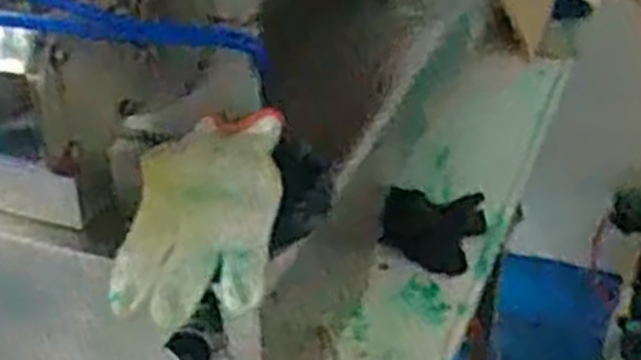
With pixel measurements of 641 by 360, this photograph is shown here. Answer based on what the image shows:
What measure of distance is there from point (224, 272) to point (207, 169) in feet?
0.238

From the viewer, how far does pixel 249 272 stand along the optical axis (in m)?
0.578

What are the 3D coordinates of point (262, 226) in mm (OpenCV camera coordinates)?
(-35, 28, 594)

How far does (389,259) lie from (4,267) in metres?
0.327

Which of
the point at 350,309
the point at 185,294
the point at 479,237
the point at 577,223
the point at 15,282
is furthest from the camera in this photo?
the point at 577,223

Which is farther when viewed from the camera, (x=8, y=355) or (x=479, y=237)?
(x=479, y=237)

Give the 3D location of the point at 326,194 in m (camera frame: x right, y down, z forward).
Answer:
(0.004, 0.009, 0.616)

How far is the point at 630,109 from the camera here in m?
1.453

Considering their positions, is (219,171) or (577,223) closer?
(219,171)

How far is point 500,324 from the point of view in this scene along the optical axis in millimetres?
1650

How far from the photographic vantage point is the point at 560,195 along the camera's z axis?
1549 millimetres

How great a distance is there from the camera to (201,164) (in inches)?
24.07

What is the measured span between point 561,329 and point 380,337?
943 mm

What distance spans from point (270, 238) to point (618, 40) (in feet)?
3.042

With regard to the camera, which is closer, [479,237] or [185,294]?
[185,294]

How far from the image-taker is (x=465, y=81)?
1054 mm

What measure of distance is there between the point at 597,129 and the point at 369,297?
804 mm

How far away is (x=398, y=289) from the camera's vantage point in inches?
31.82

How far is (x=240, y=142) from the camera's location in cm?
62.8

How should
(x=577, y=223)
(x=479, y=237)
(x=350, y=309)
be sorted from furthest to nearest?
(x=577, y=223)
(x=479, y=237)
(x=350, y=309)

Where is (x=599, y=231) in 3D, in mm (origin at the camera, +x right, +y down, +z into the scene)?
(457, 84, 1597)

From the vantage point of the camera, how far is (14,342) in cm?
68.0

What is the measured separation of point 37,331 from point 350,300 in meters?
0.241
